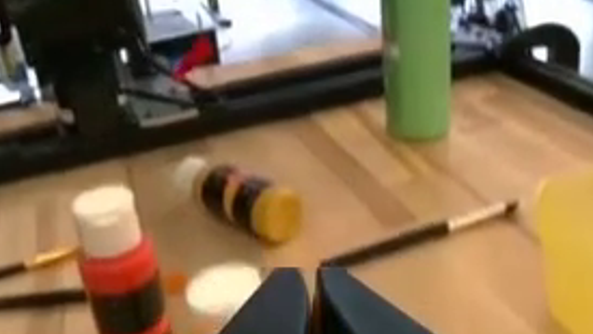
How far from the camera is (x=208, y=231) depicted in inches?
17.68

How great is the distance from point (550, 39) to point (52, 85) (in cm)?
43.3

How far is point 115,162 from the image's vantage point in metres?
0.563

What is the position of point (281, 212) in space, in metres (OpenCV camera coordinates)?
(-0.010, 0.027, 0.423)

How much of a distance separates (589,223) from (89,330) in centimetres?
26.1

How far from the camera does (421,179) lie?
1.592ft

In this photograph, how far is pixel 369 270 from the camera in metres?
0.396

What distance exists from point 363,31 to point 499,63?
299.2 centimetres

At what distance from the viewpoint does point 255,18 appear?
4.043 m

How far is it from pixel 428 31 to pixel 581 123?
141 millimetres

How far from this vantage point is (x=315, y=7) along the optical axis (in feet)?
13.400

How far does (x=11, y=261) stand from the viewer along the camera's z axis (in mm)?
440

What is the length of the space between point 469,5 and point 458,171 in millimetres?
2110

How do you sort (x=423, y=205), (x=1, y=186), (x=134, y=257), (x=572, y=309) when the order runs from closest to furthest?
(x=134, y=257) → (x=572, y=309) → (x=423, y=205) → (x=1, y=186)

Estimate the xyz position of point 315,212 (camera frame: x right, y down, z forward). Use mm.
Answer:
(12, 29, 459)

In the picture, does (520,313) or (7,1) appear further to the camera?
(7,1)

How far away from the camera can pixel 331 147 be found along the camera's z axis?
547 millimetres

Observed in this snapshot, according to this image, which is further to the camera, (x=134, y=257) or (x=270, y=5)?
(x=270, y=5)

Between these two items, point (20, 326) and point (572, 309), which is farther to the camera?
point (20, 326)

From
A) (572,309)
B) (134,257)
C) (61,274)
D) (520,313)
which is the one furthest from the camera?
(61,274)

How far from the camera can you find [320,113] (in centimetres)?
61.4

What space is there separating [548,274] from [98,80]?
0.368m

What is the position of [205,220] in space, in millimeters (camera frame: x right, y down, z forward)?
(-61, 36, 464)
